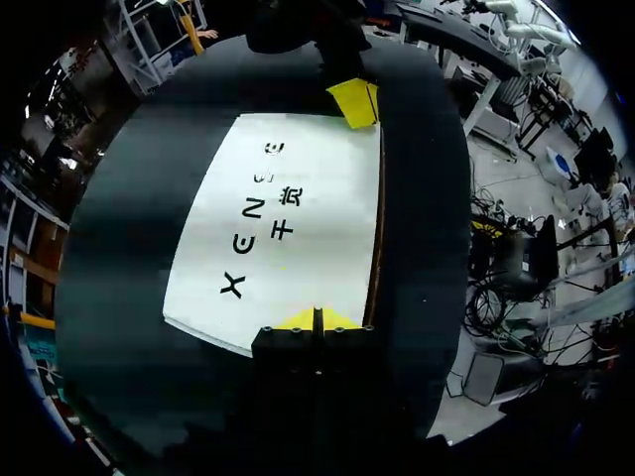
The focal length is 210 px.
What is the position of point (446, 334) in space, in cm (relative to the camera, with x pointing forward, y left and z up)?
(14.1, -11.0, -8.7)

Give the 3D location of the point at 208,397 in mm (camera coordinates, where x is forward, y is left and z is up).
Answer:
(125, 99, -147)

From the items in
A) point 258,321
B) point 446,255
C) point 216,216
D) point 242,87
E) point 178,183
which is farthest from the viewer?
point 242,87

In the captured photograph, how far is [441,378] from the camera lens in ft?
0.412

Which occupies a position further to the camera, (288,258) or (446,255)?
(446,255)

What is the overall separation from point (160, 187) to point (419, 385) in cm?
34.3

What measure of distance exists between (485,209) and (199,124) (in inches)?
55.05

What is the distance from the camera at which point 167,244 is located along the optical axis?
175 mm

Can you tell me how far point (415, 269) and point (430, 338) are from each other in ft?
0.204

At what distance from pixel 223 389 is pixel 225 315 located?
0.294 ft

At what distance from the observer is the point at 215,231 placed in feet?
0.428

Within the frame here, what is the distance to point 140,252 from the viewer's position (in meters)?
0.174

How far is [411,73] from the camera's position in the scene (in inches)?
10.66

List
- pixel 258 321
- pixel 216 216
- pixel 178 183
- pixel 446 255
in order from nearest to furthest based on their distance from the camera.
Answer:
pixel 258 321 → pixel 216 216 → pixel 446 255 → pixel 178 183

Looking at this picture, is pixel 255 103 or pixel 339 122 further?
pixel 255 103

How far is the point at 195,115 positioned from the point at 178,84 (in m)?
0.223

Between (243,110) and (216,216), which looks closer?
(216,216)

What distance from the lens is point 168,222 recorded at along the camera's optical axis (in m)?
0.184

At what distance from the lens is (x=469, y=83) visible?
1065mm

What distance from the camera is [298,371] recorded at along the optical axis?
6.1 cm

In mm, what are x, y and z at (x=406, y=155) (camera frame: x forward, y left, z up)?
(202, -94, 85)

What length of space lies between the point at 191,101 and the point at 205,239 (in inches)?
12.18

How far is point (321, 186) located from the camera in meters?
0.149
